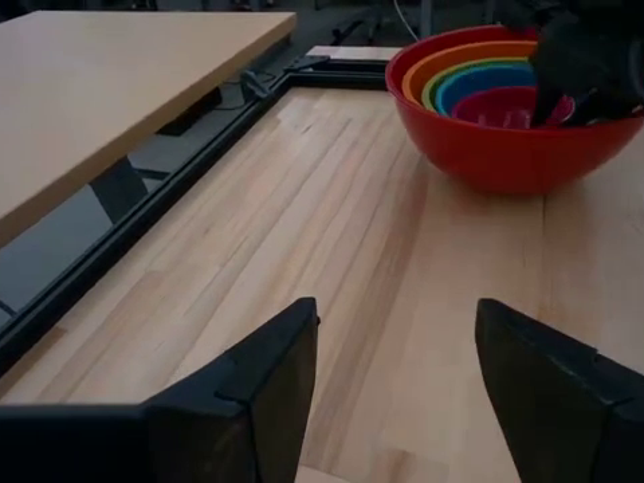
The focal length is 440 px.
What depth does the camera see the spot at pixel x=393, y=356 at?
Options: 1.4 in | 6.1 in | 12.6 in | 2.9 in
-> 12.6 in
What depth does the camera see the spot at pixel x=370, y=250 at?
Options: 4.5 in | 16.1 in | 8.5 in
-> 16.1 in
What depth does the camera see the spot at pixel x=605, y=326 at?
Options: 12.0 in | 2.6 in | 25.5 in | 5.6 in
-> 12.0 in
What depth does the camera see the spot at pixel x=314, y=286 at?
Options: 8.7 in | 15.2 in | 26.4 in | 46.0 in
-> 15.2 in
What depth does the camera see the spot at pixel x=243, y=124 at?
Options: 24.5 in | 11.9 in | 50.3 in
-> 24.5 in
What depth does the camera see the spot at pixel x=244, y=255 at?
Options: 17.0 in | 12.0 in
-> 17.0 in
